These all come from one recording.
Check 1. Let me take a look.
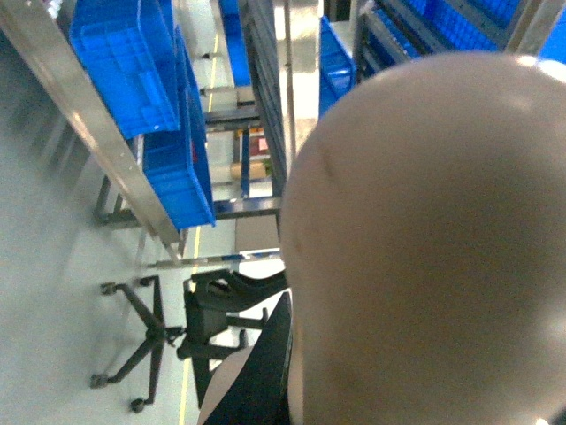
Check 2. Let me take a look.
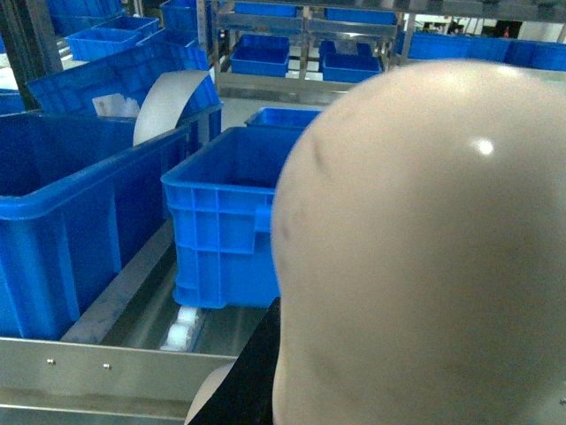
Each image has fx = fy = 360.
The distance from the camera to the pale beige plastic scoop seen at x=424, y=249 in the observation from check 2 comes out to 0.051 m.
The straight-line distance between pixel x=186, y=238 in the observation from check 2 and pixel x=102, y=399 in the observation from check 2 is 0.195 m.
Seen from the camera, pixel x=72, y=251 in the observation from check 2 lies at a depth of 0.372 m.
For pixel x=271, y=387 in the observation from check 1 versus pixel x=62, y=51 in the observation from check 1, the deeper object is pixel x=62, y=51 in the observation from check 1.
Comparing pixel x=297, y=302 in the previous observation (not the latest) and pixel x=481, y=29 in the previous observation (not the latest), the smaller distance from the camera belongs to pixel x=297, y=302 in the previous observation (not the latest).
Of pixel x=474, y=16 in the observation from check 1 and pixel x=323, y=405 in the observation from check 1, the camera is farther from pixel x=474, y=16 in the observation from check 1.
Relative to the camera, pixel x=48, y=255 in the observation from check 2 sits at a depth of 0.339 m.
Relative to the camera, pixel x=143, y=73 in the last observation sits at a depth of 0.782 m.
